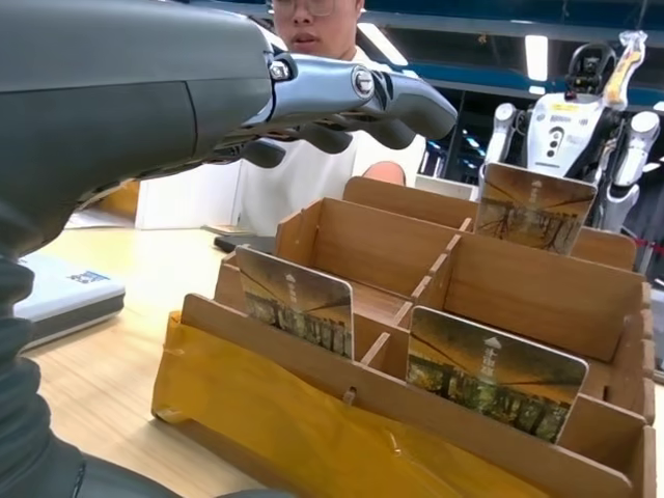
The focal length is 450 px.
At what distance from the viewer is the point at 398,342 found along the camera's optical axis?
7.51 inches

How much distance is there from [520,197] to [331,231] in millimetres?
127

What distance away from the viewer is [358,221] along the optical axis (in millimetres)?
301

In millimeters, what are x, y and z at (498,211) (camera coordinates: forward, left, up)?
(246, -91, 21)

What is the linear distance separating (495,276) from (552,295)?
0.03 metres

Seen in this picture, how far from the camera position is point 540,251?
24.7 cm

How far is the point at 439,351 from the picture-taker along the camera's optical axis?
0.15 m

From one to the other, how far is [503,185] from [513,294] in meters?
0.07

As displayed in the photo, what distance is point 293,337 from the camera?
185 millimetres

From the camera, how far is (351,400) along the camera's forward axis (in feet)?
0.56

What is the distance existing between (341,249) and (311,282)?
0.15 m

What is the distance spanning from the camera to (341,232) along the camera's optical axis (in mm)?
308

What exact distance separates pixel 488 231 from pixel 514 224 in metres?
0.02

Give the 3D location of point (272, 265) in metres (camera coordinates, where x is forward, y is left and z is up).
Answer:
(0.172, 0.023, -0.006)

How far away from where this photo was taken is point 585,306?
0.798 ft

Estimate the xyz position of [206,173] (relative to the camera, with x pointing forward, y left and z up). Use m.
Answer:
(0.687, 0.191, 0.115)

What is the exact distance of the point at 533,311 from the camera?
257 mm
